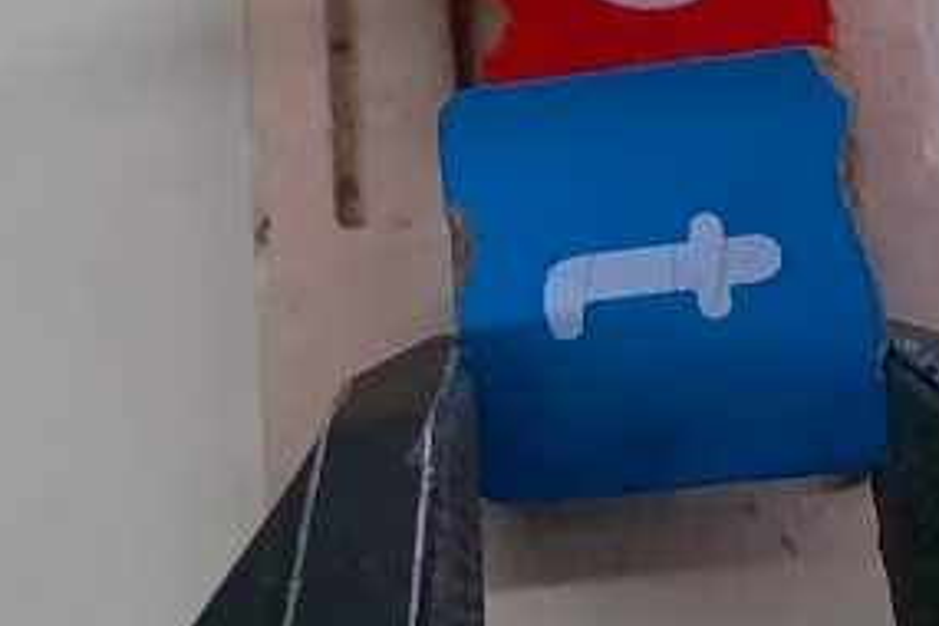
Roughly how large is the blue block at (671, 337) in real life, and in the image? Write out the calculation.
True size ≈ 3.2 cm
Edges: (642, 70), (688, 486)
Apparent size = sqrt((688 - 642)^2 + (486 - 70)^2) = 419 px
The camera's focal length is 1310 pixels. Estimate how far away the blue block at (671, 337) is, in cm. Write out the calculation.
Depth = focal length * true size / apparent size = 1310 * 3.2 / 419 = 10.0 cm
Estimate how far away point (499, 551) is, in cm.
10.8
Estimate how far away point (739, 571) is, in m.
0.11
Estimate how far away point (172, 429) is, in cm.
11.5
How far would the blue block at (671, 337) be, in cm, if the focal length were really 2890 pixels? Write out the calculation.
Depth = focal length * true size / apparent size = 2890 * 3.2 / 419 = 22.1 cm
